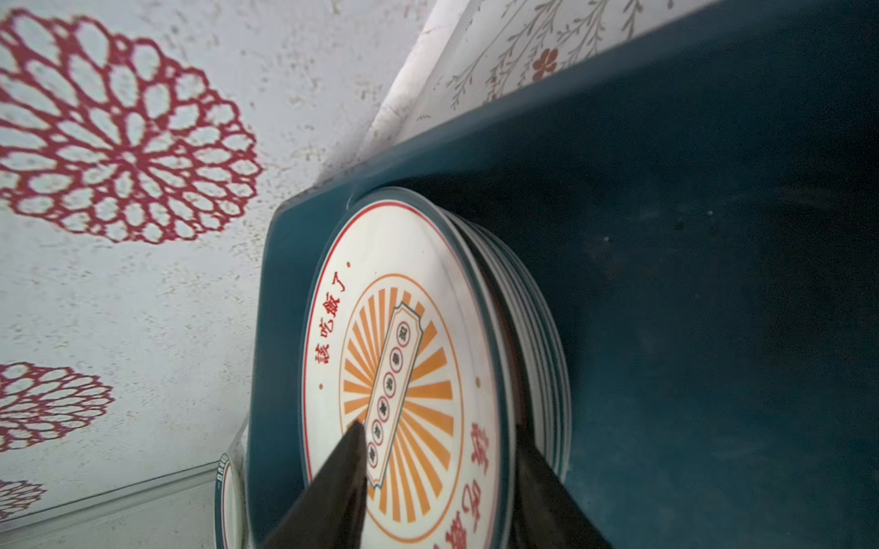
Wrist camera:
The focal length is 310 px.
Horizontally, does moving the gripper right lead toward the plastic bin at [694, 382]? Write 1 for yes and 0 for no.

1

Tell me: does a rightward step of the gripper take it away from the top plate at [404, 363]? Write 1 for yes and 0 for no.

1

